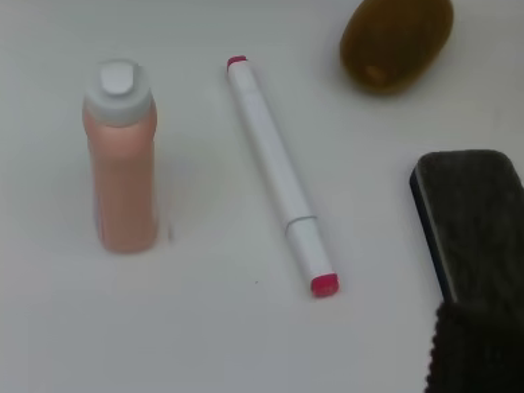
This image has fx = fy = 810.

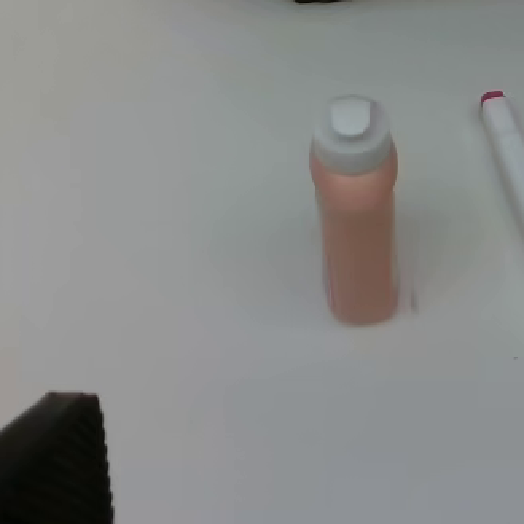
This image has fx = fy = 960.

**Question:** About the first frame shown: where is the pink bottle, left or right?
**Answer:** left

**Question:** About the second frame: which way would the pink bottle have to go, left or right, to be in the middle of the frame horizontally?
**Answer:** left

